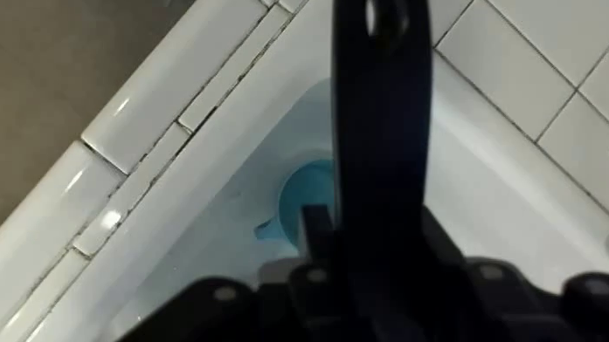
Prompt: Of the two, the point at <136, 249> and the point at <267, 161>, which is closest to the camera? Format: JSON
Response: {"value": "point at <136, 249>"}

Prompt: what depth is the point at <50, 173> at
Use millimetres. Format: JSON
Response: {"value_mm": 425}

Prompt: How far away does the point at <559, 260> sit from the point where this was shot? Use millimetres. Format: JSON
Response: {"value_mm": 583}

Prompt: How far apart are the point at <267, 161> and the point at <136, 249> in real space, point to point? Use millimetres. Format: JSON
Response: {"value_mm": 232}

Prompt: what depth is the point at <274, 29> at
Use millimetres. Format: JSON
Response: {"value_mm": 457}

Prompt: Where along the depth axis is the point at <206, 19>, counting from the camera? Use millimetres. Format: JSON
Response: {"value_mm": 444}

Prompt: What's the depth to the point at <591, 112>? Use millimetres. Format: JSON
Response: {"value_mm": 529}

